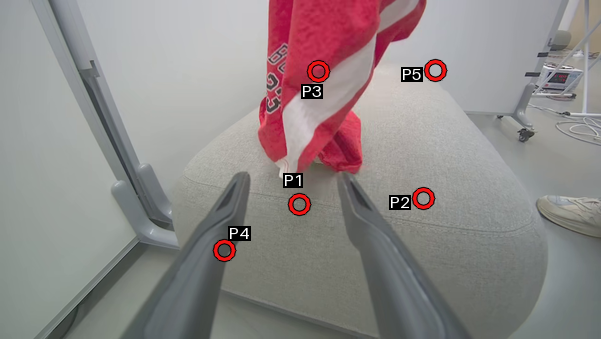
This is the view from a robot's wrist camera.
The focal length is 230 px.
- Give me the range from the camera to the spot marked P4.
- Maybe 3.0 inches.
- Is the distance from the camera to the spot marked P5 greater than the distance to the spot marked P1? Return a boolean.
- True
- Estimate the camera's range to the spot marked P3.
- That's 6.5 inches.
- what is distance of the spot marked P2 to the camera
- Approximately 10.9 inches.
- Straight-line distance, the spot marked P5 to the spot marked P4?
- My estimate is 54.8 inches.
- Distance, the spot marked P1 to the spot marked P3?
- 7.2 inches
